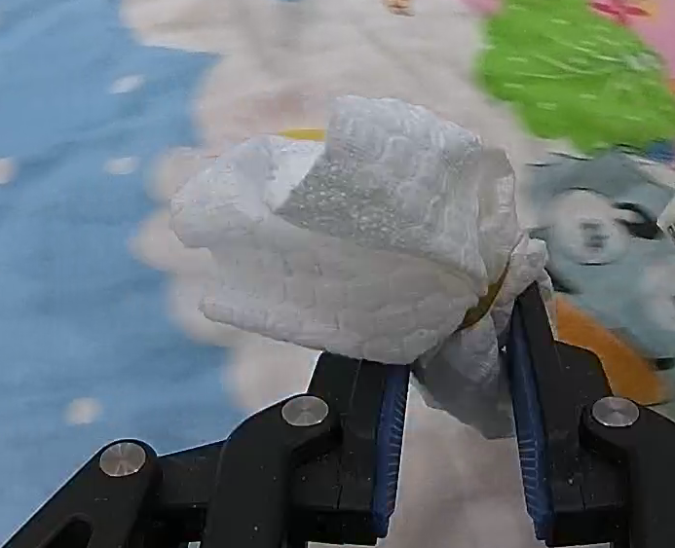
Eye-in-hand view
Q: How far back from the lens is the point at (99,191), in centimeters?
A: roughly 19.4 centimeters
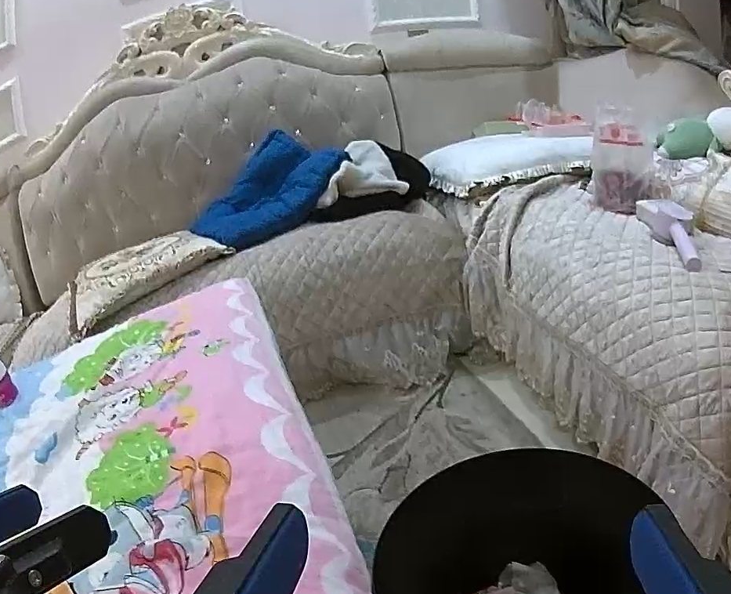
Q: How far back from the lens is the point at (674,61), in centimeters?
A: roughly 121.5 centimeters
